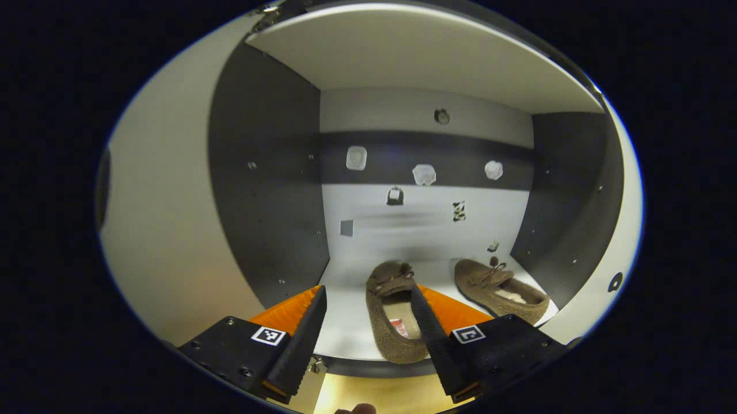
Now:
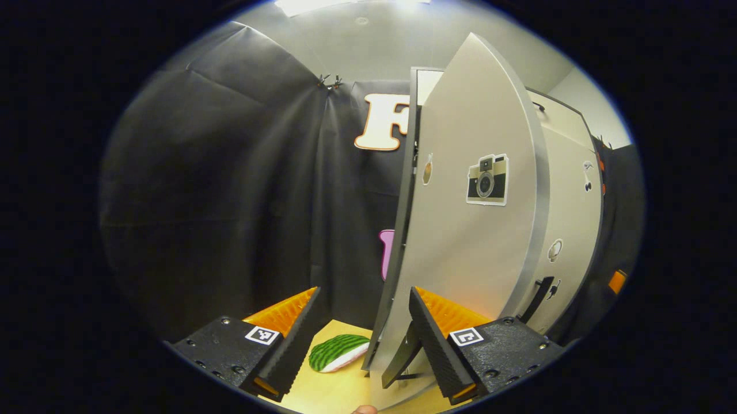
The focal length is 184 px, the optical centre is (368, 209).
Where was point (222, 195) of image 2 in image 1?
out of view
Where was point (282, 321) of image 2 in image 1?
on the gripper
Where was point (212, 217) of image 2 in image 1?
out of view
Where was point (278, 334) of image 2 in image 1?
on the gripper
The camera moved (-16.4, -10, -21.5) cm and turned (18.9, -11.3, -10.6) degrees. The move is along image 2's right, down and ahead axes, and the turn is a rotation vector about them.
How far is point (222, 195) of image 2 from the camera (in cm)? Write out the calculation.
In image 1: out of view, so can't triangulate
Estimated depth ≈ 36.8 cm
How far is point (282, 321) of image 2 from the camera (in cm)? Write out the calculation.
In image 1: it moves with the camera, so can't triangulate
Estimated depth ≈ 7.9 cm
